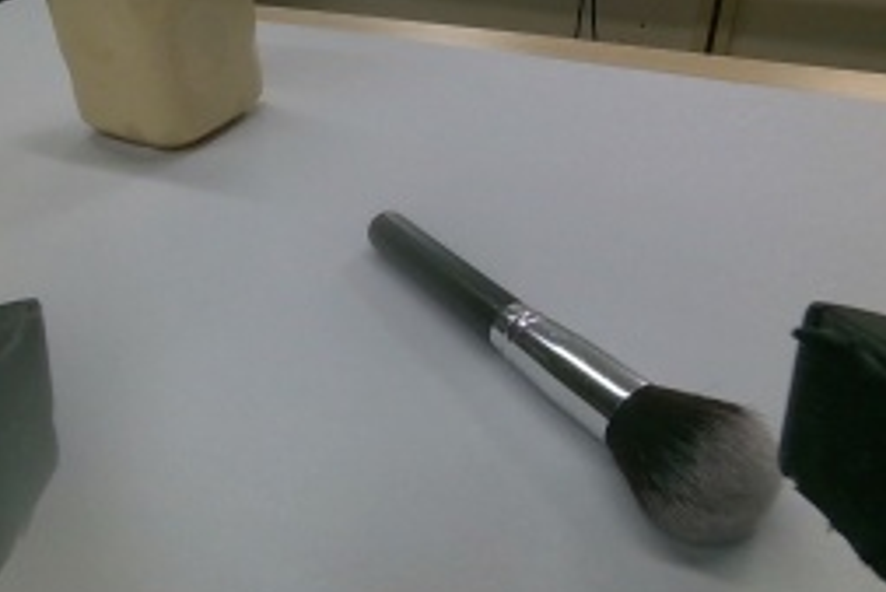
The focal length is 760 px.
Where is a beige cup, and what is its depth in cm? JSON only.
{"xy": [145, 15], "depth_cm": 34.1}
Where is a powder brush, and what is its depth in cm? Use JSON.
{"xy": [558, 366], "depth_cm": 21.7}
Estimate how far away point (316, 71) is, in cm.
46.7
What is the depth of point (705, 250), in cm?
28.3
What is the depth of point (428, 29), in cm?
58.4
